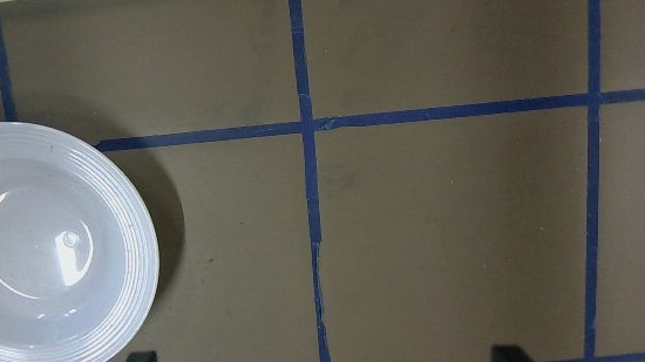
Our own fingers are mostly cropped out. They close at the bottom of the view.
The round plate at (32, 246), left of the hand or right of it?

left

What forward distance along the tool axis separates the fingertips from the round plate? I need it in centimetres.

30.8

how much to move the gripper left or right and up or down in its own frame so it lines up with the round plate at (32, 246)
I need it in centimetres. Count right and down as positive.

(-22.8, 4.8)

